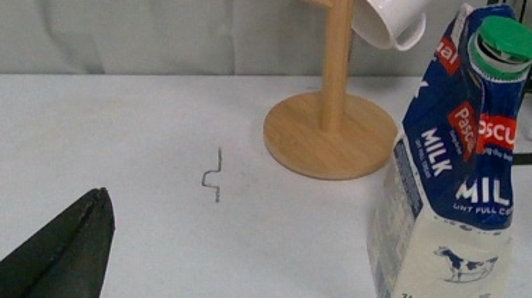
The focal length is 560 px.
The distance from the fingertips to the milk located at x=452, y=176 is 22.5 cm.
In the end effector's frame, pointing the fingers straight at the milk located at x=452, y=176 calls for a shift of 8.6 cm right and 13.1 cm down.
